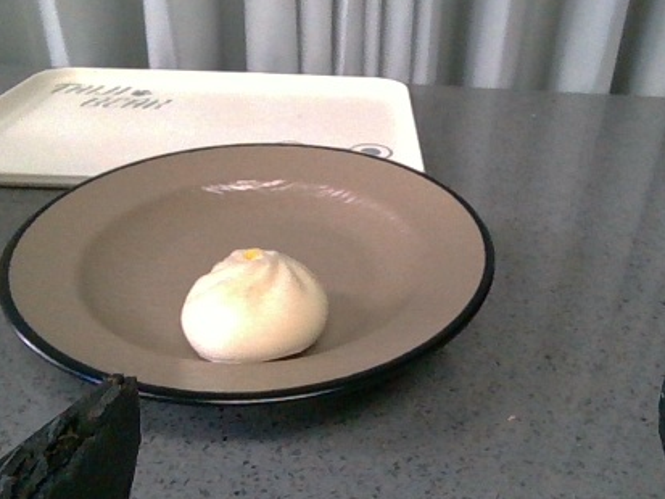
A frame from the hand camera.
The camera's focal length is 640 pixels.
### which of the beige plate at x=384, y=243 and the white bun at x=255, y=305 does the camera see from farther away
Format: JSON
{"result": "beige plate"}

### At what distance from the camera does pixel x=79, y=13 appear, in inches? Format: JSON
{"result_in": 28.3}

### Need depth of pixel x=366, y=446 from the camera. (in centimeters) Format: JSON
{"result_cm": 25.6}

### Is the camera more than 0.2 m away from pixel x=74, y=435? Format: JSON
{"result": false}

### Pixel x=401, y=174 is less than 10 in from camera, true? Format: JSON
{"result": false}

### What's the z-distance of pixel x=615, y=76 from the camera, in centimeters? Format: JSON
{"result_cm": 71.7}

